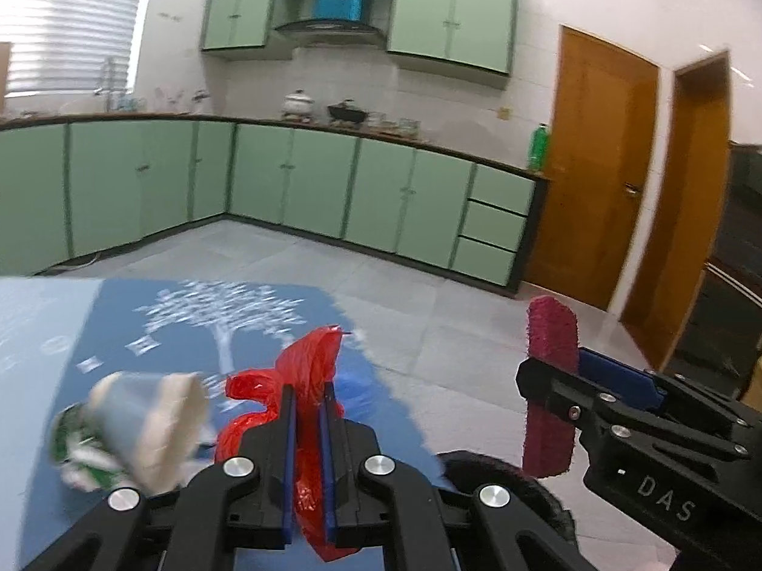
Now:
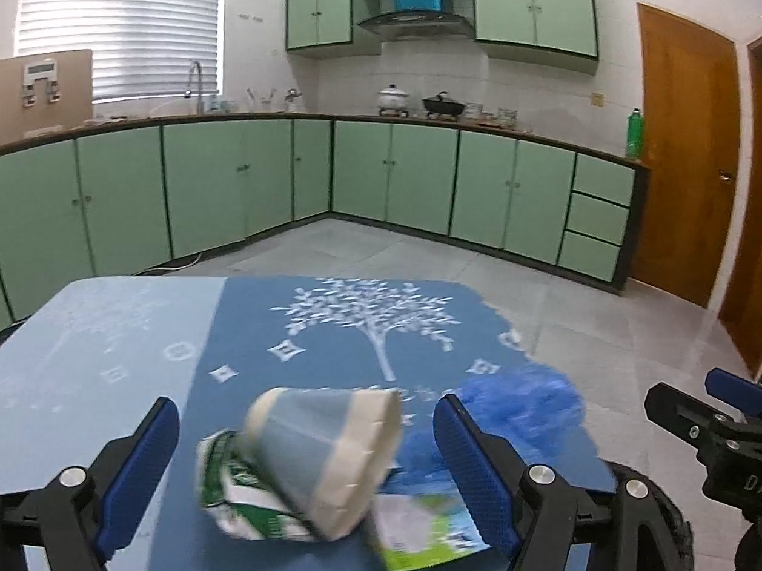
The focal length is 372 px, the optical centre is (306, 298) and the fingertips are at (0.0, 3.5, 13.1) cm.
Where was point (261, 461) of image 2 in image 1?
[103, 430]
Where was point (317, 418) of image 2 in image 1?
[136, 396]
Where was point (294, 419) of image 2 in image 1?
[121, 397]
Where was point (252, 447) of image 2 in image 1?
[97, 419]
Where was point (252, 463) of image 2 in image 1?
[98, 431]
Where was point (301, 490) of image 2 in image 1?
[127, 453]
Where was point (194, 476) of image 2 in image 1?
[50, 442]
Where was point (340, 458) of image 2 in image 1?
[152, 426]
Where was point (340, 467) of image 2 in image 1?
[152, 433]
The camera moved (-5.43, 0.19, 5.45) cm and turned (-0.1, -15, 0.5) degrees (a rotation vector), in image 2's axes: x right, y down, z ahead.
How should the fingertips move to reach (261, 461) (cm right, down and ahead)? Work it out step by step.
Match in image 1: (103, 430)
Lens distortion: too large to triangulate
Depth by eye ~ 19.1 cm
Right of the camera ~ -2.5 cm
Down from the camera ~ 9.0 cm
Offset = (right, down, depth) - fingertips = (-2.5, 9.0, 19.1) - (0.0, 3.5, 13.1) = (-2.5, 5.5, 6.0) cm
Between the fingers? no
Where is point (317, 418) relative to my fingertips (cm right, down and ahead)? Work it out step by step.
Match in image 1: (136, 396)
Lens distortion: too large to triangulate
Depth by eye ~ 18.7 cm
Right of the camera ~ 0.6 cm
Down from the camera ~ 6.3 cm
Offset = (right, down, depth) - fingertips = (0.6, 6.3, 18.7) - (0.0, 3.5, 13.1) = (0.6, 2.8, 5.6) cm
Between the fingers? no
